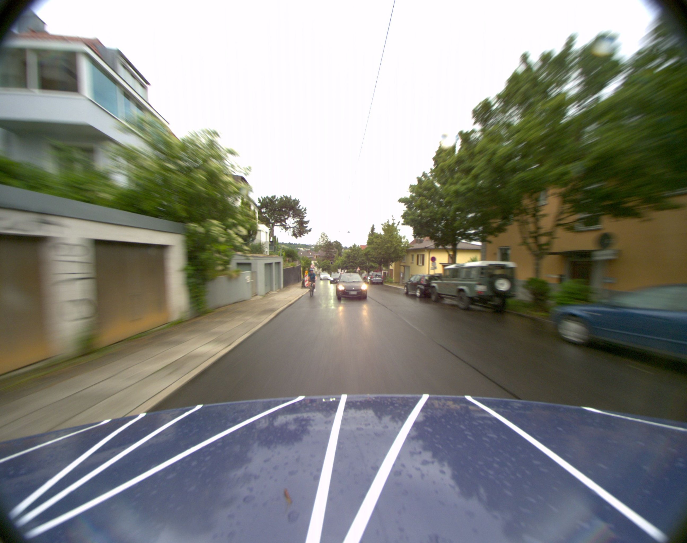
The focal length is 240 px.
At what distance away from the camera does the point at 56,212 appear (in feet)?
12.9

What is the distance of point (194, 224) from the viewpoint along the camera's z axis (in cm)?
820

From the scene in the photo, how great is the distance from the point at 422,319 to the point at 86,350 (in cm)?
823

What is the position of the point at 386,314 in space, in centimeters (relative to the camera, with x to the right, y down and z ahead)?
(148, 146, 870)

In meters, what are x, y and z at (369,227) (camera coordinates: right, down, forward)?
(6.67, -12.44, 64.29)

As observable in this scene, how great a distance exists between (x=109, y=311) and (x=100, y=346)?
695mm

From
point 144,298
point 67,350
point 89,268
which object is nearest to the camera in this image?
point 67,350

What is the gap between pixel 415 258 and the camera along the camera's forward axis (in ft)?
116

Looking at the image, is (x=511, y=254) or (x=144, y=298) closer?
(x=144, y=298)

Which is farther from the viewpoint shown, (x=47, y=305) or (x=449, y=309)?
(x=449, y=309)

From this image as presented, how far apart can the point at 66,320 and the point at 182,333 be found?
98.5 inches

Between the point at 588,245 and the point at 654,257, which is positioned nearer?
the point at 654,257

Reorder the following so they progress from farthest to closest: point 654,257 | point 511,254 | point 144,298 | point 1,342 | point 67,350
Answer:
point 511,254
point 654,257
point 144,298
point 67,350
point 1,342

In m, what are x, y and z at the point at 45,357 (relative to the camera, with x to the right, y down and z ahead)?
(-4.84, 1.34, 3.89)

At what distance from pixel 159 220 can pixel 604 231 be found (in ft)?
55.1

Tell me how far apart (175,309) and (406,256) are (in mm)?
35495

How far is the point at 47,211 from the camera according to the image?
12.5 ft

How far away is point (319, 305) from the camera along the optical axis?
39.1 ft

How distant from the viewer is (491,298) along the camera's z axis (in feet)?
29.5

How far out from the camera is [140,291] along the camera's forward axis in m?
5.82

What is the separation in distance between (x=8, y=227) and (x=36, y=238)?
13.4 inches

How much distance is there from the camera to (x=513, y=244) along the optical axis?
50.7 ft

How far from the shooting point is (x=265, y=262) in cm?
1614
